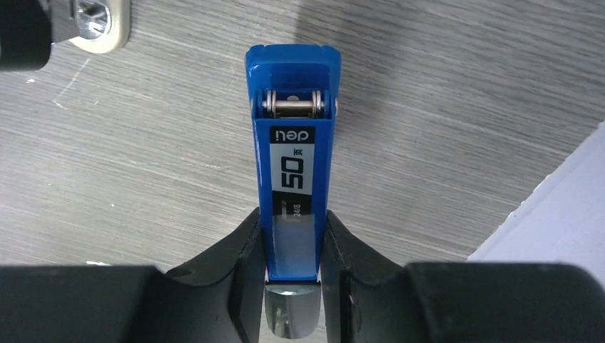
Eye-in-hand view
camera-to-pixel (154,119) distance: 181 mm
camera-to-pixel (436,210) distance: 192 mm
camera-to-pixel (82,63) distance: 165 mm
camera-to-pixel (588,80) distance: 135 mm
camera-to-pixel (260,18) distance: 139 mm
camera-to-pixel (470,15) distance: 127 mm
